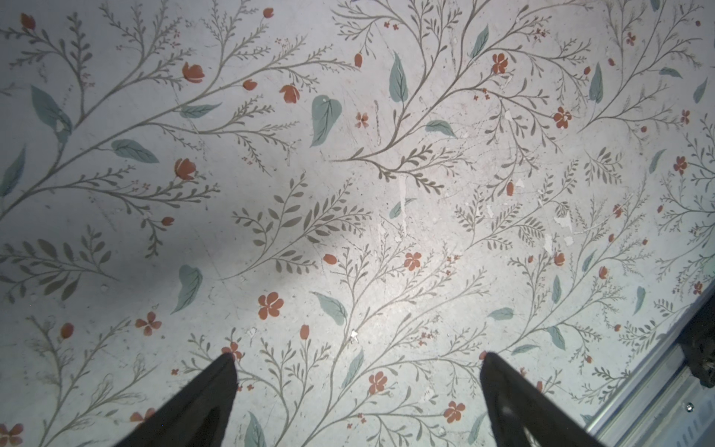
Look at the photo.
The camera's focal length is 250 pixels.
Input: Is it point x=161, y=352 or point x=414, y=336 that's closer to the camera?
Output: The closer one is point x=161, y=352.
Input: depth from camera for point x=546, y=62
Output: Depth: 21.2 cm.
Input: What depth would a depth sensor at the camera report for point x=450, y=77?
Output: Somewhere near 19.0 cm.
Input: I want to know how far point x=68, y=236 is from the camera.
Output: 13.6 cm or so.
